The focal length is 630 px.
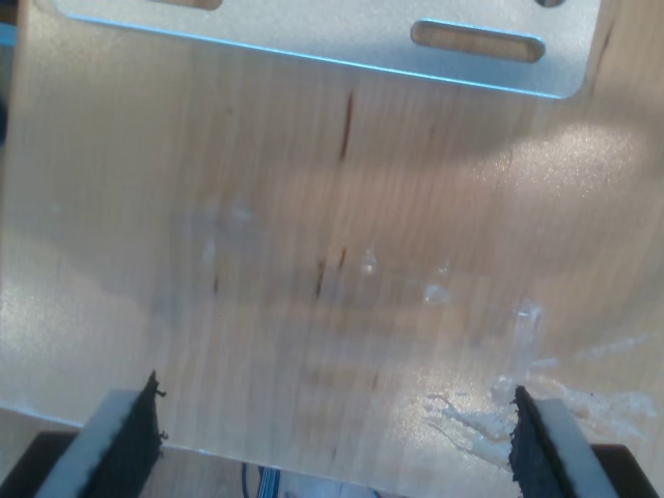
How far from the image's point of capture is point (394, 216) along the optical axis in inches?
6.02

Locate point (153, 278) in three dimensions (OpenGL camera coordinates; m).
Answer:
(-0.047, -0.008, -0.160)

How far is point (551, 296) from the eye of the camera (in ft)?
0.51

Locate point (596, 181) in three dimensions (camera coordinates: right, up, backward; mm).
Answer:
(60, 15, -148)

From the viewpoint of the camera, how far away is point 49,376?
6.62 inches

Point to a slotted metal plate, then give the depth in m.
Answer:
[342, 43], 0.141 m

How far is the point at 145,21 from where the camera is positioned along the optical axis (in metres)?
0.14

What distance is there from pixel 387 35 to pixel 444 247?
0.167 ft

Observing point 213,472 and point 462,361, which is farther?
point 213,472

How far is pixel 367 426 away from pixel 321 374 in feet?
0.06

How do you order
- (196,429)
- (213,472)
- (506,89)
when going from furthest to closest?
(213,472) → (196,429) → (506,89)

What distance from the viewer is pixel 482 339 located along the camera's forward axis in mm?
159

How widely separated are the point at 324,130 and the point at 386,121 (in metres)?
0.01

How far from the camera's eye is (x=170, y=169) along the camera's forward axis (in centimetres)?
15.3

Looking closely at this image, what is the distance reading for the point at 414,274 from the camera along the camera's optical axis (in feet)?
0.51

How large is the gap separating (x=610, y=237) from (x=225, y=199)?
0.09m

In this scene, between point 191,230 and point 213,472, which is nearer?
point 191,230

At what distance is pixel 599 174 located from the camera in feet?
0.48
